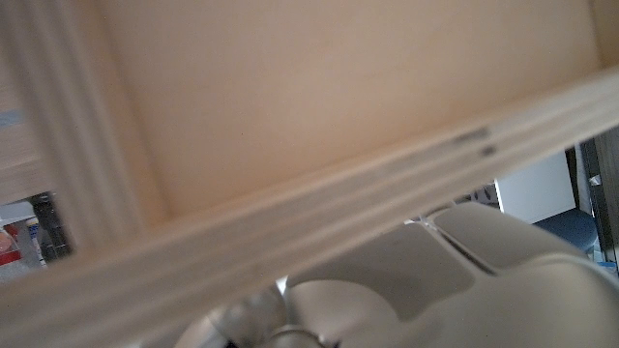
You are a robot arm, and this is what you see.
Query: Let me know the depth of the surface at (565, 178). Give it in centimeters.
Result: 127.0 centimeters or so.
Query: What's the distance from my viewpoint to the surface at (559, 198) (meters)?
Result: Maybe 1.276 meters.
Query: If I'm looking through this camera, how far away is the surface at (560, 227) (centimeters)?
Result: About 126.5 centimeters.
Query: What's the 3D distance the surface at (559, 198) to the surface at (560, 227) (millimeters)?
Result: Approximately 157 millimeters.
